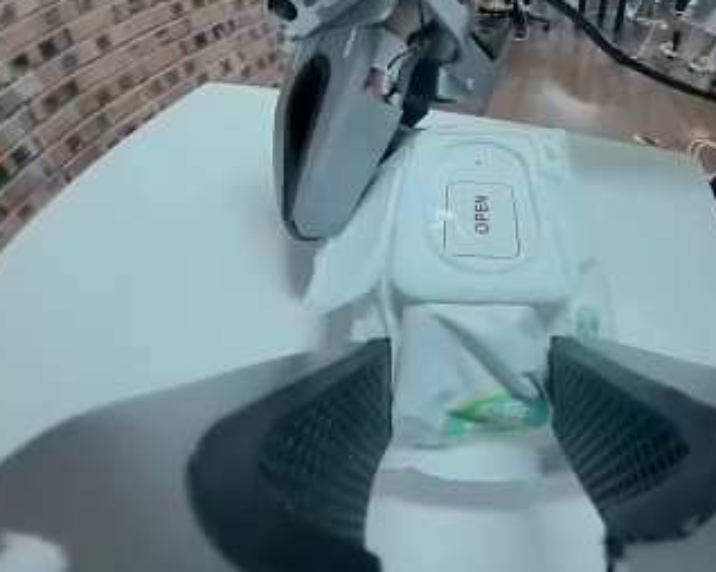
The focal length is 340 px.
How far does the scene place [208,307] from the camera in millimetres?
217

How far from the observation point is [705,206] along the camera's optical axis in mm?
160

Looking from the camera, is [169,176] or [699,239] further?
[169,176]

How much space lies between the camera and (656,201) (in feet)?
0.574

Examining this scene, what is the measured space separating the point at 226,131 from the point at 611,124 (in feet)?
6.283

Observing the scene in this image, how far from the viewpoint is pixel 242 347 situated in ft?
0.647

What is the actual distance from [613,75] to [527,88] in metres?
0.779

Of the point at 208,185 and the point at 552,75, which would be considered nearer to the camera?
the point at 208,185

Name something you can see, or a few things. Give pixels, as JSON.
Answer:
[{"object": "lid", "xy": [482, 215]}]

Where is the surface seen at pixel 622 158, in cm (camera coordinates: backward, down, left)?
(-20.3, -9.3, -21.0)

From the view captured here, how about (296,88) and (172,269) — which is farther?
(172,269)

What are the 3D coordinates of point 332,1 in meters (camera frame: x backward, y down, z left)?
(-0.114, -0.115, 0.020)

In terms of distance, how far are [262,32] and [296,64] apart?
1270 millimetres

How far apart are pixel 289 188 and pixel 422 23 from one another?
10.0 centimetres

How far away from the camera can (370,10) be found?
10.5 centimetres

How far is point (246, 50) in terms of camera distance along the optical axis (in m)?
1.079

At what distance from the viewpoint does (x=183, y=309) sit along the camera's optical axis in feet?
0.720

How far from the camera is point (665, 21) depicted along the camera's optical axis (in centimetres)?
179.6
